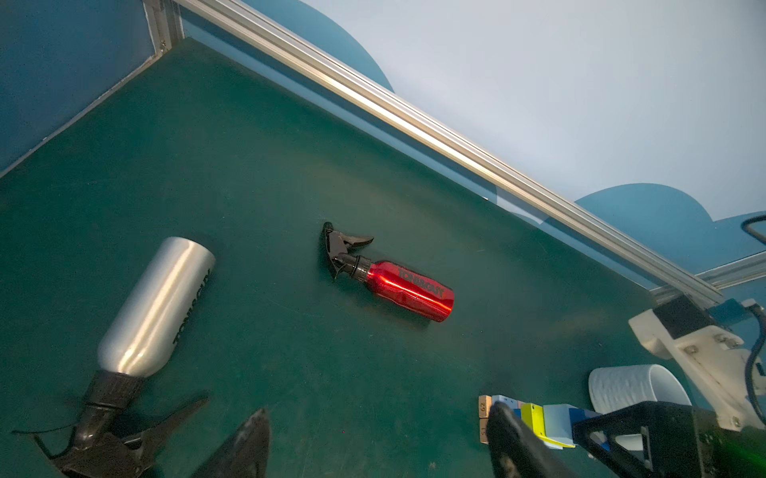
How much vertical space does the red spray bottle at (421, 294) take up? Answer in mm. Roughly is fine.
about 46mm
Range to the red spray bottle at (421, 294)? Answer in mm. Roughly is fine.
about 332mm
